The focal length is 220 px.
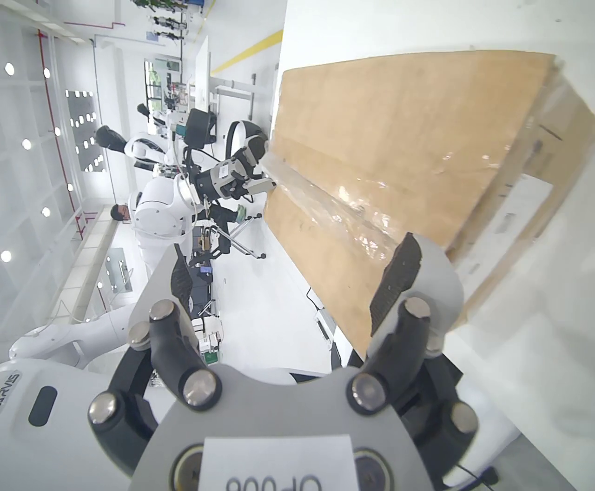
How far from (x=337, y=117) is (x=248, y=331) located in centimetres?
348.3

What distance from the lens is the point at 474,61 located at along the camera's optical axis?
0.100 meters

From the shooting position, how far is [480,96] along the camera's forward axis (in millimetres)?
101

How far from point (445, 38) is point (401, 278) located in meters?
0.342

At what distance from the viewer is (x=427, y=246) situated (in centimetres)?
9.0

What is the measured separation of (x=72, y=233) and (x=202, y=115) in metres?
7.628

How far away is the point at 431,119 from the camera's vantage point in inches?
4.97

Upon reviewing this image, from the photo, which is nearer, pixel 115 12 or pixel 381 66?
pixel 381 66

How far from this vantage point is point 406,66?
0.447 ft

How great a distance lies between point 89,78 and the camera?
5.210m

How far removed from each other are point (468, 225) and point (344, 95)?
0.494 ft

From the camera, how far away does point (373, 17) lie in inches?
13.39

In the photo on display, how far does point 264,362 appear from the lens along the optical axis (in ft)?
9.072

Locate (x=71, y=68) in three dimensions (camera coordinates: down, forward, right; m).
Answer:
(-4.201, 4.995, -5.369)

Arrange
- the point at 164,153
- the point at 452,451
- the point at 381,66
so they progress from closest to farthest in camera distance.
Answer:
the point at 452,451 → the point at 381,66 → the point at 164,153

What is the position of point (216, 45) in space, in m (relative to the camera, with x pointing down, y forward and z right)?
(-3.460, 3.852, -1.286)

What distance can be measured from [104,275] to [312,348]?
605.0 centimetres

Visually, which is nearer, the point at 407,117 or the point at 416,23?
the point at 407,117

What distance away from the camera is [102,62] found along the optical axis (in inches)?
202.31

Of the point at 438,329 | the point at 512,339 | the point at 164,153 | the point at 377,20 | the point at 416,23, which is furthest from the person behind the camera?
the point at 164,153

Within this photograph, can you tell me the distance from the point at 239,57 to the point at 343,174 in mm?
3561

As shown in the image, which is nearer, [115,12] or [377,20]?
[377,20]

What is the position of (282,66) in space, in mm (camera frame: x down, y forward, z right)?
(-504, 638, -16)
